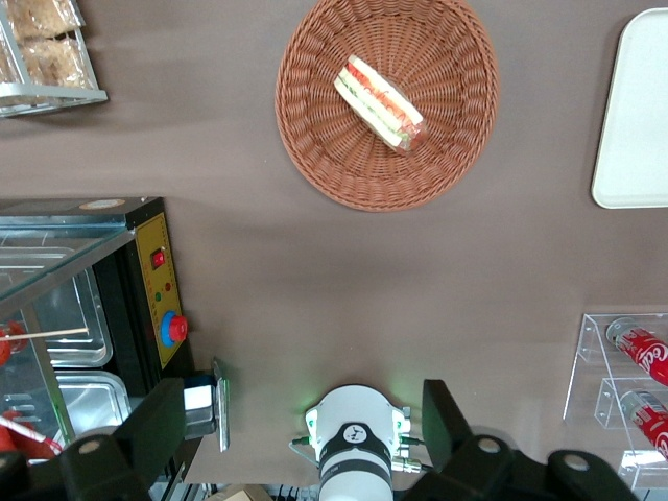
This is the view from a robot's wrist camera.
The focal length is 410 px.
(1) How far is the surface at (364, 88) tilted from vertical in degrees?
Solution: 48
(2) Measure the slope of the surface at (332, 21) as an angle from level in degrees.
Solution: 58
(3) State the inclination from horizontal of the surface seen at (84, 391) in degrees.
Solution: 2
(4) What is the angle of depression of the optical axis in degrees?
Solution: 70
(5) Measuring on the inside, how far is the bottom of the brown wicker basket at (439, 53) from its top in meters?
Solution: 0.047
